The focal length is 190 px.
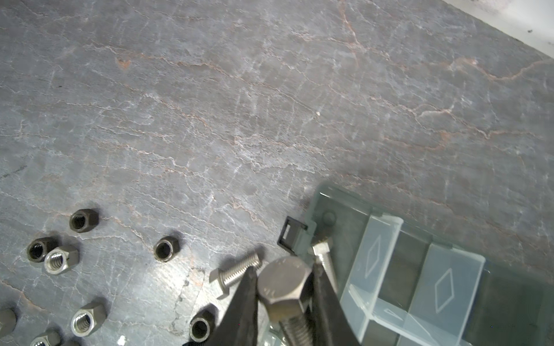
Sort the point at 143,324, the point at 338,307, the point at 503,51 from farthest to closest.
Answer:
the point at 503,51 → the point at 143,324 → the point at 338,307

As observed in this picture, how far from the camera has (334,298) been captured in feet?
0.247

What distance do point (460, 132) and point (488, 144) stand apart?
0.031 meters

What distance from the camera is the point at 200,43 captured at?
0.241 m

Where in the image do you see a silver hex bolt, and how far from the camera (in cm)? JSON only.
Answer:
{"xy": [283, 286], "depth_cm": 8.3}

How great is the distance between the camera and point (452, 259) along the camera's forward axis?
17.1 centimetres

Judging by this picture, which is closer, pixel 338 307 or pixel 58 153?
pixel 338 307

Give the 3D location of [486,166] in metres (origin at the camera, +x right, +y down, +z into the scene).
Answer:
(0.219, -0.001, 0.208)

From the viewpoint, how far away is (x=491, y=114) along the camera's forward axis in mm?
216

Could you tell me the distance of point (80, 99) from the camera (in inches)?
9.36

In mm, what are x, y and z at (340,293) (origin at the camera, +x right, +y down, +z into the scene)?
(59, 116, 193)

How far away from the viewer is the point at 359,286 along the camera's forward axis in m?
0.174

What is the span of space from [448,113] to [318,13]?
0.187 meters

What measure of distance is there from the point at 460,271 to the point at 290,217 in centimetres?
14.8

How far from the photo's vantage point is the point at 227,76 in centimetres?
23.4

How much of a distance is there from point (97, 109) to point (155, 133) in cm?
8.2

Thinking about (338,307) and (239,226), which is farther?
(239,226)

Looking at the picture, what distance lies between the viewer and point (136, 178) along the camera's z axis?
222 millimetres
